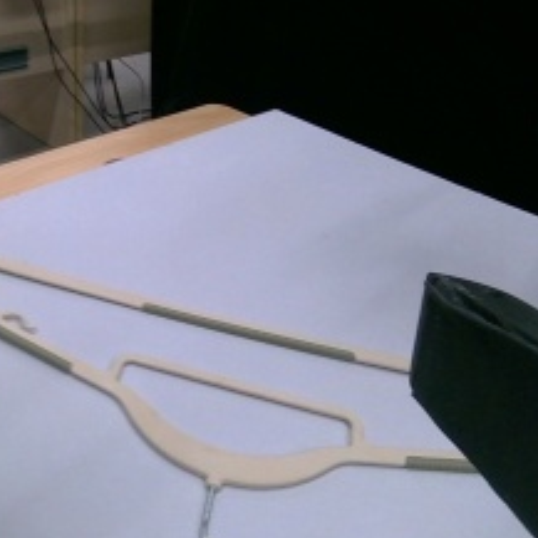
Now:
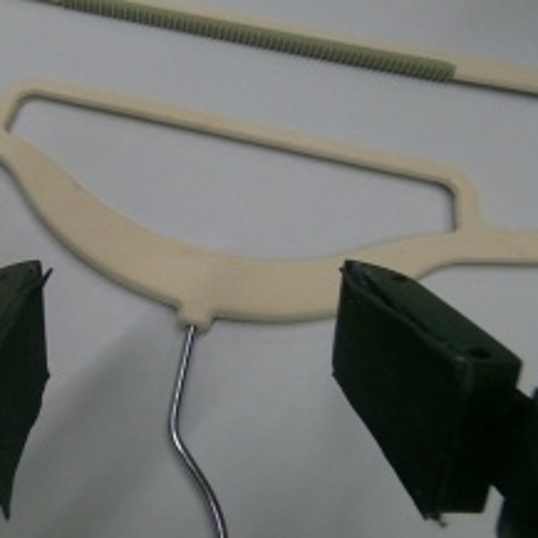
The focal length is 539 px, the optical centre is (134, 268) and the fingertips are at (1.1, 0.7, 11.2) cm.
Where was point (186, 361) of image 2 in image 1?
[209, 506]
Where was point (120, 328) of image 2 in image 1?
[176, 489]
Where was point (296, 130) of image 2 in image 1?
[268, 386]
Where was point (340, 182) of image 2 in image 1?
[291, 416]
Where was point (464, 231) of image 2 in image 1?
[355, 446]
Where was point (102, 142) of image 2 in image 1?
[167, 390]
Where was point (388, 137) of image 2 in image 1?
[317, 392]
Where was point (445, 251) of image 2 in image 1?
[344, 456]
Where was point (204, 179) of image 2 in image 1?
[219, 412]
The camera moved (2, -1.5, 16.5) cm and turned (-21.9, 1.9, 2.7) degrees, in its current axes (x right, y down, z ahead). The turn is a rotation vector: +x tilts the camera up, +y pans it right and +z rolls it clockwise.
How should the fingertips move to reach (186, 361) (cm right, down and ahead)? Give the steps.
Match in image 1: (209, 506)
Lens distortion: small
With the camera's turn undone = (209, 506) rotated by (21.9, -1.9, -2.7) degrees = (191, 283)
Shift in y = 283 - 361 = -78 px
Pixels from centre = 283 - 268 = 15 px
Depth = (focal length × move down - pixels from centre × move ahead) / shift = (539 × (-1.5) - 15 × 16.5) / (-78) = (-808.5 - 247.5) / (-78) = -1056 / (-78) = 13.5 cm
Right of the camera = (x - centre x) × depth / focal length = (186 - 134) × 13.5 / 539 = 1.3 cm
Down from the camera = (y - centre y) × depth / focal length = (361 - 268) × 13.5 / 539 = 2.3 cm
Offset = (right, down, depth) - fingertips = (1.3, 2.3, 13.5) - (1.1, 0.7, 11.2) = (0.2, 1.6, 2.3) cm
Between the fingers? no
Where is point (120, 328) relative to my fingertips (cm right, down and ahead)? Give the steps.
Match in image 1: (176, 489)
Lens distortion: small
With the camera's turn undone = (176, 489) rotated by (21.9, -1.9, -2.7) degrees = (160, 270)
Shift in y = 270 - 328 = -58 px
Pixels from centre = 270 - 268 = 2 px
Depth = (focal length × move down - pixels from centre × move ahead) / shift = (539 × (-1.5) - 2 × 16.5) / (-58) = (-808.5 - 33) / (-58) = -841.5 / (-58) = 14.5 cm
Right of the camera = (x - centre x) × depth / focal length = (120 - 134) × 14.5 / 539 = -0.4 cm
Down from the camera = (y - centre y) × depth / focal length = (328 - 268) × 14.5 / 539 = 1.6 cm
Offset = (right, down, depth) - fingertips = (-0.4, 1.6, 14.5) - (1.1, 0.7, 11.2) = (-1.5, 0.9, 3.3) cm
Between the fingers? no
